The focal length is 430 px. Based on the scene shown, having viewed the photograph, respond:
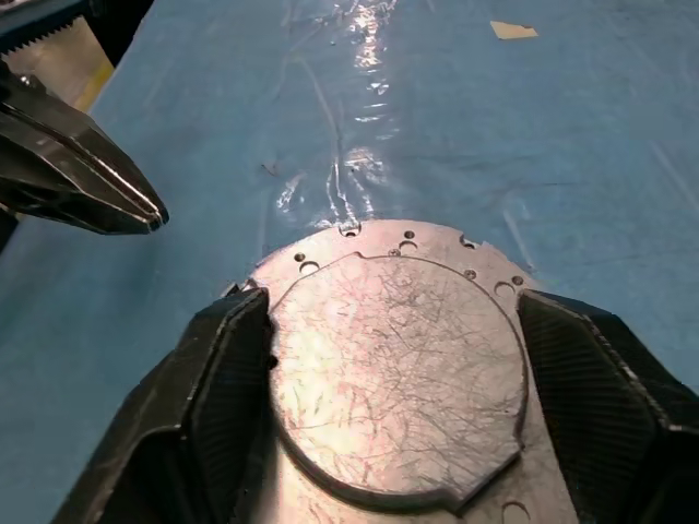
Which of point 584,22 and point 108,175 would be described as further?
point 584,22

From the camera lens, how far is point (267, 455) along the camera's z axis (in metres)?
0.083

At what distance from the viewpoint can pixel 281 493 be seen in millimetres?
78

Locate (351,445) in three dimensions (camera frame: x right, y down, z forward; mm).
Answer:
(1, 33, 78)

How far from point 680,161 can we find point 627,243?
59 millimetres

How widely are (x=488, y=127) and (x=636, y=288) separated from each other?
0.343 ft

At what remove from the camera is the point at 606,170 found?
0.186m

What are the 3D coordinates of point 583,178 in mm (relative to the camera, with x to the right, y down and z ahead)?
(103, -36, 184)

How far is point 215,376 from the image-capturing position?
0.069 meters

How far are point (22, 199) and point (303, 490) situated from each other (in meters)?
0.106

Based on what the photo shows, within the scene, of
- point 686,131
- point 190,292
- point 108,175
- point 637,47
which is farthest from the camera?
point 637,47

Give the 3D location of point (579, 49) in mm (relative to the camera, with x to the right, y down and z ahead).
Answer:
(138, -125, 249)

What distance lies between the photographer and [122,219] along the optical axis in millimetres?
114

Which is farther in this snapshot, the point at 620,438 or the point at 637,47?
the point at 637,47

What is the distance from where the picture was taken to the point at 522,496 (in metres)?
0.075

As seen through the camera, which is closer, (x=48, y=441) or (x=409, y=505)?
(x=409, y=505)

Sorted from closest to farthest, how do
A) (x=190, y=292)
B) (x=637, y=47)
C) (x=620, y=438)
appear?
(x=620, y=438), (x=190, y=292), (x=637, y=47)

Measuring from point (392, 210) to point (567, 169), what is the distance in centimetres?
8.0

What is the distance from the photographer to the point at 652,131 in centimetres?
19.8

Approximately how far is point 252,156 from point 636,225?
174mm

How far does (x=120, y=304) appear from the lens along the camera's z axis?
165mm

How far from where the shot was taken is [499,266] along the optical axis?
0.111 metres

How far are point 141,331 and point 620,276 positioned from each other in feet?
0.572
